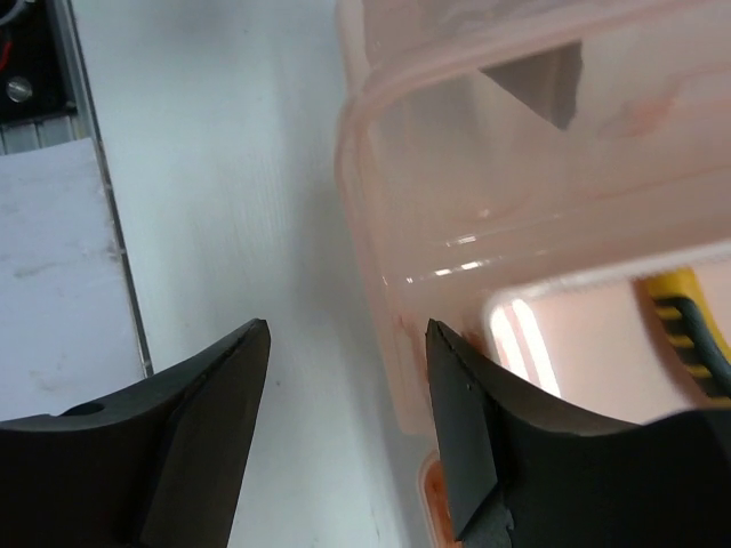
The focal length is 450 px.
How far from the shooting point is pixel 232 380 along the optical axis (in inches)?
4.34

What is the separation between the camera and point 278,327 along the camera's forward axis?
0.365 metres

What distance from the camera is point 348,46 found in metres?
0.352

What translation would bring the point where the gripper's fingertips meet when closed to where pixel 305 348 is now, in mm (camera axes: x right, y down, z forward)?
(-43, 39, 217)

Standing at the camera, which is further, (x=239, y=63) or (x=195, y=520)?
(x=239, y=63)

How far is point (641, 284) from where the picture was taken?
35.0 centimetres

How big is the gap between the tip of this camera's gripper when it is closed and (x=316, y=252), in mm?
218

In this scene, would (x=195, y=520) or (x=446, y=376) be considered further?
(x=446, y=376)

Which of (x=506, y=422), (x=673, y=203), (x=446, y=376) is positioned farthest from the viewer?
(x=673, y=203)

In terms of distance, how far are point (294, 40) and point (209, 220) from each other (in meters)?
0.159

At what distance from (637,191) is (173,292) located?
38.2 centimetres

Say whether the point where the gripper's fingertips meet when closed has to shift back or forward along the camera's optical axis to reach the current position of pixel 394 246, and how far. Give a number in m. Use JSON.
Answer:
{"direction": "forward", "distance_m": 0.209}

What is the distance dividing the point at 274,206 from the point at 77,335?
198 mm

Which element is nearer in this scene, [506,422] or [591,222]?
[506,422]

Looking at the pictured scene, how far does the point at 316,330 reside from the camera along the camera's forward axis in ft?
1.197

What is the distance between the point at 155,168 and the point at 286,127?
0.112m

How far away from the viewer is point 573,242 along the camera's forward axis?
1.158 feet

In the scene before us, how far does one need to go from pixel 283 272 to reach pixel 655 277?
0.291 m

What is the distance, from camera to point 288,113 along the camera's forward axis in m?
0.356

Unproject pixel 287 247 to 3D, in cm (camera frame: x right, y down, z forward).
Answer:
(-6.3, -2.7, 36.2)

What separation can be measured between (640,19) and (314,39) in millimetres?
249

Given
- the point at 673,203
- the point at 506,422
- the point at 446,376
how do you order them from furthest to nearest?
the point at 673,203 → the point at 446,376 → the point at 506,422

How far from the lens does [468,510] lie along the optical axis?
9.3 centimetres

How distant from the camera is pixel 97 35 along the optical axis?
35.8 cm

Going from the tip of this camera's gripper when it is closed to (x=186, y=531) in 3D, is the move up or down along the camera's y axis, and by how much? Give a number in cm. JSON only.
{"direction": "down", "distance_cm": 3.1}

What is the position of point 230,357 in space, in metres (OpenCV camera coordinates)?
(-0.033, 0.019, 0.109)

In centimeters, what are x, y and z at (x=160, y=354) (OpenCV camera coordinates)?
(-17.1, 6.1, 37.0)
